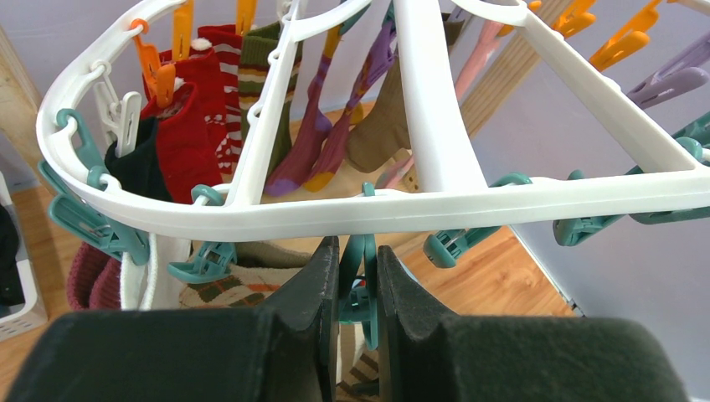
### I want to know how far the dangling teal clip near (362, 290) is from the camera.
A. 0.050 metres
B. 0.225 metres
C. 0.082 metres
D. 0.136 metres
D. 0.136 metres

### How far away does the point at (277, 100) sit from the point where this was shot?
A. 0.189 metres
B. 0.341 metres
A. 0.189 metres

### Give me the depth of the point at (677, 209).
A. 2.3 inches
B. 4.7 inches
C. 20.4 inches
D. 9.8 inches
B. 4.7 inches

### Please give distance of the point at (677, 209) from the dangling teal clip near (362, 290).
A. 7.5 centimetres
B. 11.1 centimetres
B. 11.1 centimetres

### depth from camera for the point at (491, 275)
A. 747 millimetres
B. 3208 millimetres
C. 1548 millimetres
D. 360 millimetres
A. 747 millimetres

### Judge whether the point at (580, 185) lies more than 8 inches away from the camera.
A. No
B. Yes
A. No

